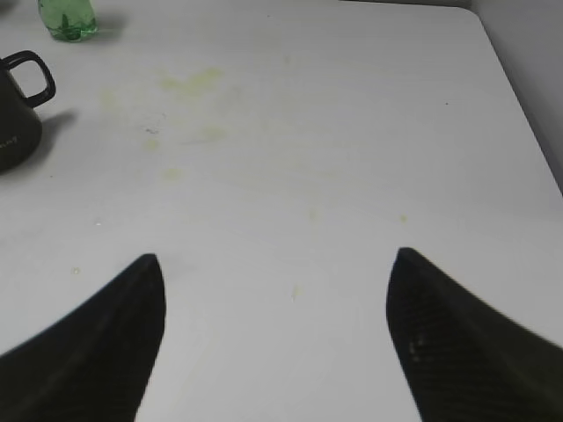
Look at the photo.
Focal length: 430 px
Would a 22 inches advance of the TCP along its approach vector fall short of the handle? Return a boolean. False
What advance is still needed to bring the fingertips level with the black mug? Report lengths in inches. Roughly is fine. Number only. 11
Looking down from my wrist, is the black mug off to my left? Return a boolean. True
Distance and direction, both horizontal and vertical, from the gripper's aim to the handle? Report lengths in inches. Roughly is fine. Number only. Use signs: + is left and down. 9, -1
